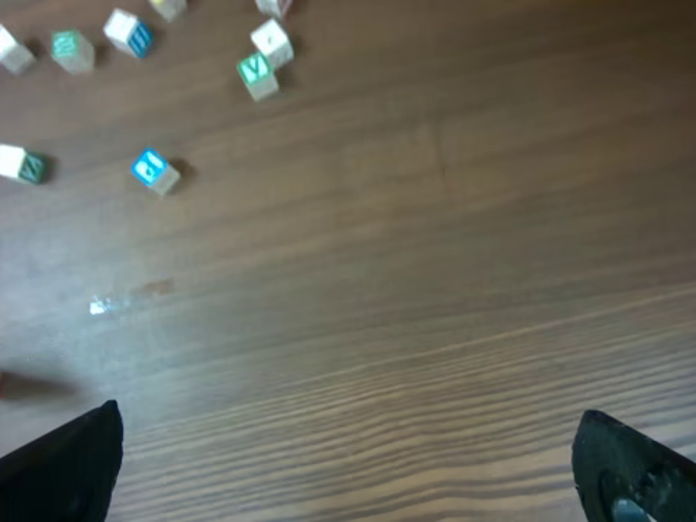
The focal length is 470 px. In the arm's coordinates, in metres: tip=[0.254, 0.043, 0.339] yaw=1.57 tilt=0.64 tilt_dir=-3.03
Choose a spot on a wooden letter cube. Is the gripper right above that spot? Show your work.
Wooden letter cube: pixel (154, 171)
Where the gripper would land: (379, 375)
Offset right in the image ≈ -0.219 m
Offset up in the image ≈ 0.194 m
Image right, in the arm's axes = (cos(yaw), sin(yaw)) = (cos(1.57), sin(1.57)) = (0.001, 1.000)
Image up, in the arm's axes = (-sin(yaw), cos(yaw)) = (-1.000, 0.001)
Move = offset right · image right + offset up · image up = -0.219 · (0.001, 1.000) + 0.194 · (-1.000, 0.001) = (-0.194, -0.219) m
New position = tip + move = (0.254, 0.043) + (-0.194, -0.219) = (0.060, -0.176) m
Length of the move = √((-0.194)² + (-0.219)²) = 0.293 m
Lined up (within 0.02 m)? 0.293 ≥ 0.02, so no
